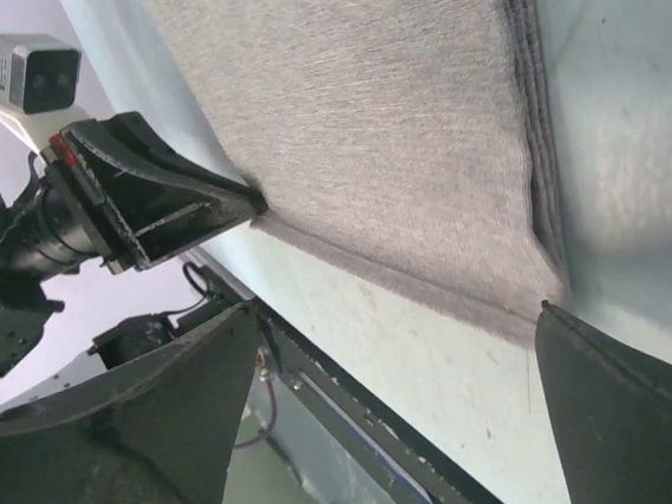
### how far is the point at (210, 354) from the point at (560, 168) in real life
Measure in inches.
3.9

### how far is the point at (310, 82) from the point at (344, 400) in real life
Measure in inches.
11.6

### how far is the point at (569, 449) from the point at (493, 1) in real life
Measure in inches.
4.3

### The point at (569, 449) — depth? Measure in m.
0.113

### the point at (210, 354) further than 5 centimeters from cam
yep

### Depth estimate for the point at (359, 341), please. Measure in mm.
336

